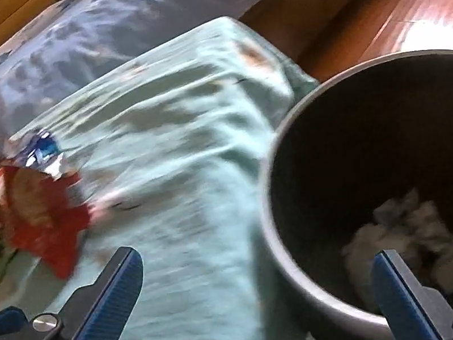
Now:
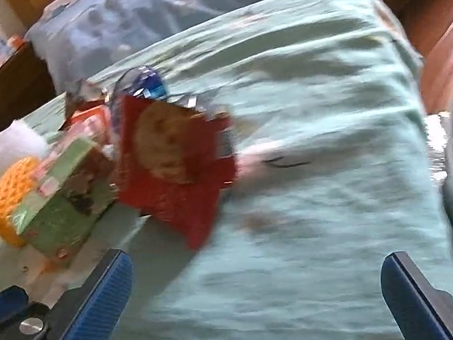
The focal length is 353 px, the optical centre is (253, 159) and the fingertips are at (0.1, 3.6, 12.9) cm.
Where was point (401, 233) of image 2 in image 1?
[191, 261]
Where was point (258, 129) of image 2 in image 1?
[116, 177]
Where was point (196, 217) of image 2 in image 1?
[63, 255]
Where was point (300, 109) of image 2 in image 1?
[148, 158]
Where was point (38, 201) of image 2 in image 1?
out of view
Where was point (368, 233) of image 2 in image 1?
[170, 262]
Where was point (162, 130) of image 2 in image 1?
[30, 188]
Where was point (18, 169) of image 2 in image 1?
out of view
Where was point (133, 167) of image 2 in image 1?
[15, 219]
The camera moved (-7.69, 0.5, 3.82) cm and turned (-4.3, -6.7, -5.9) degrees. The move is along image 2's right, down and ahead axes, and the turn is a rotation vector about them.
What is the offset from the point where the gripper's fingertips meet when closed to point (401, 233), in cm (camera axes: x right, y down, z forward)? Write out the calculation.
Same point in image 1: (191, 261)
Lens distortion: too large to triangulate
Depth: about 13.8 cm
Right of the camera: about 6.3 cm
Down from the camera: about 3.1 cm
From the fingertips = (right, down, depth) - fingertips = (6.3, 3.1, 13.8) - (0.1, 3.6, 12.9) = (6.2, -0.5, 0.9) cm
Between the fingers? no
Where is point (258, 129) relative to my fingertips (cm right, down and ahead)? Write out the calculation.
Same point in image 1: (116, 177)
Lens distortion: too large to triangulate
Depth: about 22.5 cm
Right of the camera = (x - centre x) * depth / focal length = (258 - 253) * 22.5 / 353 = 0.3 cm
Down from the camera = (y - centre y) * depth / focal length = (129 - 159) * 22.5 / 353 = -1.9 cm
From the fingertips = (right, down, depth) - fingertips = (0.3, -1.9, 22.5) - (0.1, 3.6, 12.9) = (0.2, -5.5, 9.6) cm
Between the fingers? no
